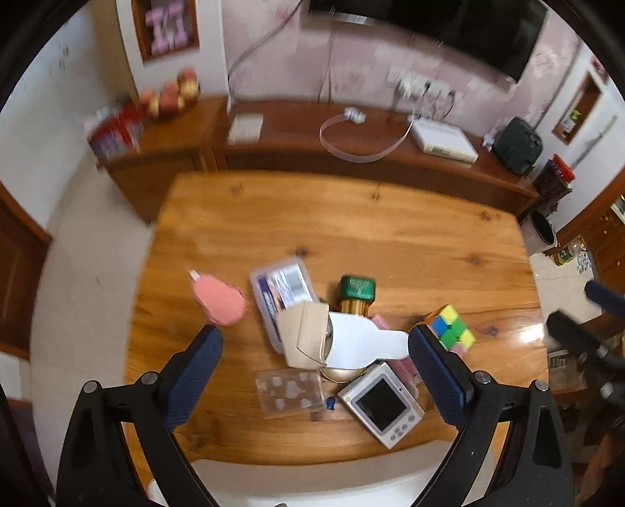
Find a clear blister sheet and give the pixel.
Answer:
(289,392)

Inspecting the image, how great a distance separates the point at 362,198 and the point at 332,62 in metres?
0.895

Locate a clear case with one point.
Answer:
(283, 296)

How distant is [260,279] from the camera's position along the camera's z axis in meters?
0.231

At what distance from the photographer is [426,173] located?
0.887m

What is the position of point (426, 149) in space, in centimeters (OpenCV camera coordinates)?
(46.9, -45.9, 83.8)

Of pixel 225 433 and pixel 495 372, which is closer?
pixel 225 433

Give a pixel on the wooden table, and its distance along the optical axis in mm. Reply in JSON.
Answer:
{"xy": [352, 234], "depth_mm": 299}

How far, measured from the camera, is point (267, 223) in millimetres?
294

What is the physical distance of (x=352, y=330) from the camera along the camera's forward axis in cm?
20.9

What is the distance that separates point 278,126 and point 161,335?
34.28 inches

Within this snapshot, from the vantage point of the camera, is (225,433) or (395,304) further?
(395,304)

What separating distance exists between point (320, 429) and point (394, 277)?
19.3cm

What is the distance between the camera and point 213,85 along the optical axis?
744mm

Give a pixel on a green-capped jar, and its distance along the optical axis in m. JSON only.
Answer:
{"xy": [356, 295], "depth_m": 0.229}

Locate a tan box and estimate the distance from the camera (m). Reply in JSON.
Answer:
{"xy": [305, 339], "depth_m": 0.184}

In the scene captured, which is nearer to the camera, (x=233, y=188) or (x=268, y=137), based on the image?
(x=233, y=188)

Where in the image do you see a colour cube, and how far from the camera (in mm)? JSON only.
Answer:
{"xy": [451, 328], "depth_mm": 209}

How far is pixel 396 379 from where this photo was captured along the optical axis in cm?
19.8

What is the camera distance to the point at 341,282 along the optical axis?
241mm

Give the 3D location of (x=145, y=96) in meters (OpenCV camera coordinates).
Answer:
(-0.638, -0.624, 0.579)

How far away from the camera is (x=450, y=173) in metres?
0.872

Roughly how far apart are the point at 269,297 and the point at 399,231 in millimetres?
196
